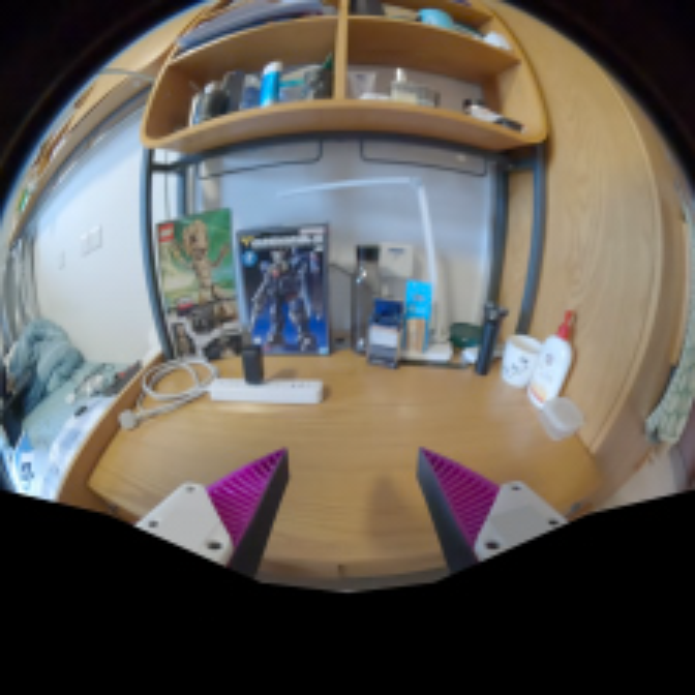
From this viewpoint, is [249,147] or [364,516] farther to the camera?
[249,147]

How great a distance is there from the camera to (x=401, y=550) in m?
0.24

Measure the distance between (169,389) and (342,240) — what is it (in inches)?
22.40

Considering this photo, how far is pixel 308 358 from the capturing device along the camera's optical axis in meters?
0.64

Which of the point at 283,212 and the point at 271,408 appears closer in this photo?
the point at 271,408

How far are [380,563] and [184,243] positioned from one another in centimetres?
68.8

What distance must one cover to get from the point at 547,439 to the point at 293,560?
45.2 cm

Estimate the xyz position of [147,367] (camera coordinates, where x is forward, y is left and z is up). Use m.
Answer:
(0.524, 0.488, -0.051)

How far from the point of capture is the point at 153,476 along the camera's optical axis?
30.4 cm

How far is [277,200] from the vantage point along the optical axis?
628 millimetres

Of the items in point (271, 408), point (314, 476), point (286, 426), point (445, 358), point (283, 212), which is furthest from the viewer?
point (283, 212)

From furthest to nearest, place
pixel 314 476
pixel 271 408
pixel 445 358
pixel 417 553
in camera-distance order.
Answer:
pixel 445 358
pixel 271 408
pixel 314 476
pixel 417 553

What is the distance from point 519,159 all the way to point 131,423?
1009mm

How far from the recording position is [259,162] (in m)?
0.57

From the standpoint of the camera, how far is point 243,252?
0.52m

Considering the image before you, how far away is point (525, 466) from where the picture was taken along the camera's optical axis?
32.7 centimetres

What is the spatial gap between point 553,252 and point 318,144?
62.4 centimetres

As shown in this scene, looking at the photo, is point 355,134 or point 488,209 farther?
point 488,209

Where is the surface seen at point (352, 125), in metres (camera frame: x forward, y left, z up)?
(0.416, -0.008, 0.452)

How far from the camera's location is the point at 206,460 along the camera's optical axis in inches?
13.91

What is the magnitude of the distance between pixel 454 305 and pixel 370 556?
0.69 metres

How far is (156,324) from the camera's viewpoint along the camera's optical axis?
1.781ft

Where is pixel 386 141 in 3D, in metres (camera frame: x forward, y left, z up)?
(0.459, -0.083, 0.447)
